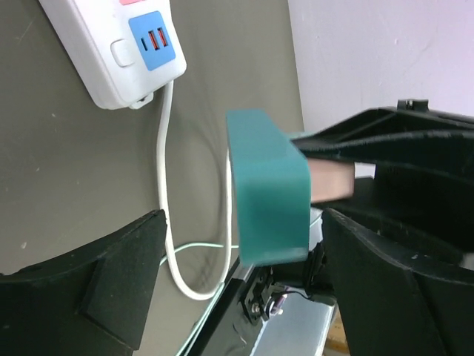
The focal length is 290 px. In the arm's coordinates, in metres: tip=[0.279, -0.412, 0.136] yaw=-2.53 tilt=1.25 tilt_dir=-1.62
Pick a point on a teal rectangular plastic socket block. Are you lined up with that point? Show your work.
Teal rectangular plastic socket block: at (270, 170)
Where the gripper would land if it went straight down: (98, 203)
Offset right in the image ≈ -0.024 m, ignoring height (the point only appears right of the landing spot because of the viewpoint)
Offset up in the image ≈ 0.023 m
Image right, in the arm's axes = (cos(yaw), sin(yaw)) = (cos(-2.53), sin(-2.53)) = (-0.819, -0.574)
Image up, in the arm's axes = (-sin(yaw), cos(yaw)) = (0.574, -0.819)
Move = offset right × image right + offset up × image up = -0.024 × (-0.819, -0.574) + 0.023 × (0.574, -0.819) = (0.033, -0.005) m
Target = tip + move = (0.279, -0.412) + (0.033, -0.005) = (0.312, -0.417) m
Distance to move = √(0.033² + (-0.005)²) = 0.033 m
Lined up (within 0.02 m)? 0.033 ≥ 0.02, so no
